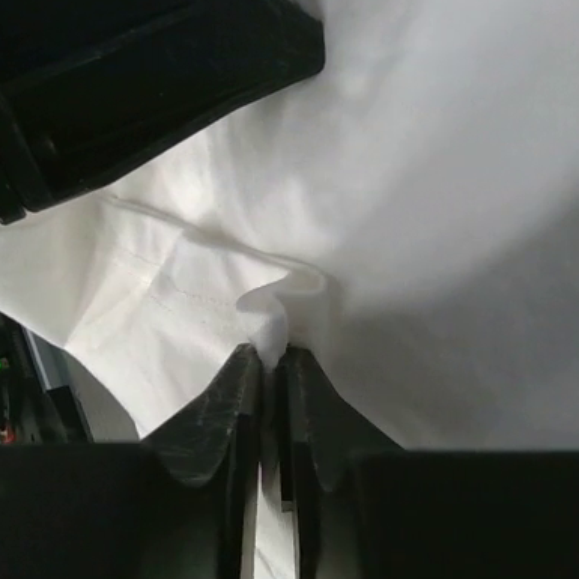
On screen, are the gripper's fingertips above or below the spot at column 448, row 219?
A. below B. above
A
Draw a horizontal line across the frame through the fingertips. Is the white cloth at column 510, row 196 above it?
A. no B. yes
B
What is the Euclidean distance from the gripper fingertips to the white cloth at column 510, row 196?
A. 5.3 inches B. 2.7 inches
B
